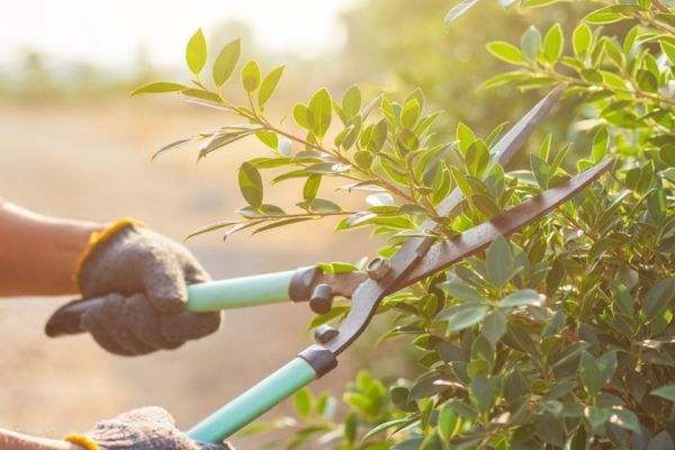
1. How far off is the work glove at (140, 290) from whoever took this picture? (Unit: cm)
147.4 centimeters
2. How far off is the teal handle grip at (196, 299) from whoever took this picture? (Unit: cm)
138.8 centimeters
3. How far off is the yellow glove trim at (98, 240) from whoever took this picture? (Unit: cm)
151.3 centimeters
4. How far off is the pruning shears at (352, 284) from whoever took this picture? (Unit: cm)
123.4 centimeters
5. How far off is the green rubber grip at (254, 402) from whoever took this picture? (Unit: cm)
114.1 centimeters
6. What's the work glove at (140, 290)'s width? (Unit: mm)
123 millimeters
